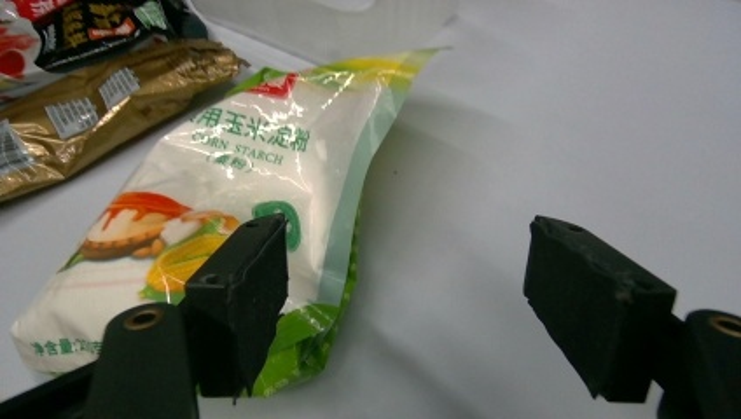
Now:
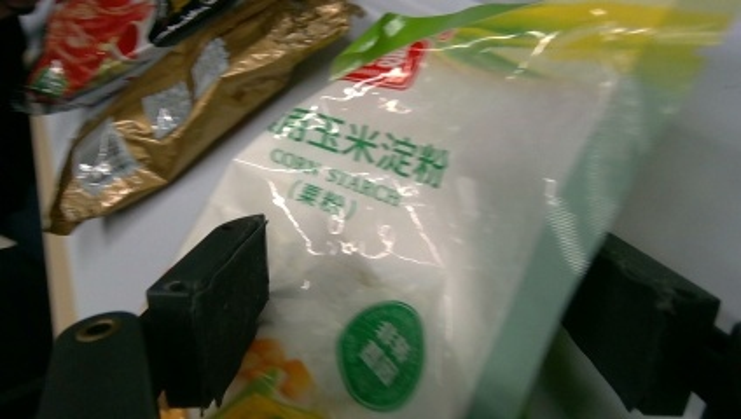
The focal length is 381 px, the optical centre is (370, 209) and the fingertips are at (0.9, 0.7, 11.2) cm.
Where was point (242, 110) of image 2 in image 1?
[146, 123]
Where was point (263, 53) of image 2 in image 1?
[170, 81]
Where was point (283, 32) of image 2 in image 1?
[188, 69]
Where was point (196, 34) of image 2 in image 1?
[99, 64]
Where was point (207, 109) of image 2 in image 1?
[117, 118]
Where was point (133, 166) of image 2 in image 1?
[29, 162]
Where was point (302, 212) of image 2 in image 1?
[217, 169]
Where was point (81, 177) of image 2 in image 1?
out of view
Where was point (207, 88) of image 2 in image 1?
[117, 102]
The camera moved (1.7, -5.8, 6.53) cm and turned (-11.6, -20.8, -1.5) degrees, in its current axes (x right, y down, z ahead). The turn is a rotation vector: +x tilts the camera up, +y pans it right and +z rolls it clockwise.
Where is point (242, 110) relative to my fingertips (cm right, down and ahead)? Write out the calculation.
Same point in image 1: (146, 123)
Lens distortion: small
With the camera's turn undone = (146, 123) rotated by (11.6, 20.8, 1.5) degrees = (300, 50)
Parallax in y = 50 - 110 = -60 px
Pixels from centre = 50 - 209 = -159 px
Depth = (focal length * move down - pixels from centre * move ahead) / parallax = (381 * (-5.8) - (-159) * 6.53) / (-60) = (-2209.8 - (-1038.27)) / (-60) = -1171.53 / (-60) = 19.5 cm
Right of the camera = (x - centre x) * depth / focal length = (242 - 370) * 19.5 / 381 = -6.6 cm
Down from the camera = (y - centre y) * depth / focal length = (110 - 209) * 19.5 / 381 = -5.1 cm
Offset = (right, down, depth) - fingertips = (-6.6, -5.1, 19.5) - (0.9, 0.7, 11.2) = (-7.5, -5.8, 8.3) cm
Between the fingers? no
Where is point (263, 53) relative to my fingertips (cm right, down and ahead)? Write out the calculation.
Same point in image 1: (170, 81)
Lens distortion: small
With the camera's turn undone = (170, 81) rotated by (11.6, 20.8, 1.5) degrees = (319, 4)
Parallax in x = 319 - 263 = 56 px
Pixels from centre = 319 - 370 = -51 px
Depth = (focal length * move right - pixels from centre * move ahead) / parallax = (381 * 1.7 - (-51) * 6.53) / 56 = (647.7 - (-333.03)) / 56 = 980.73 / 56 = 17.5 cm
Right of the camera = (x - centre x) * depth / focal length = (263 - 370) * 17.5 / 381 = -4.9 cm
Down from the camera = (y - centre y) * depth / focal length = (53 - 209) * 17.5 / 381 = -7.2 cm
Offset = (right, down, depth) - fingertips = (-4.9, -7.2, 17.5) - (0.9, 0.7, 11.2) = (-5.8, -7.9, 6.3) cm
Between the fingers? no
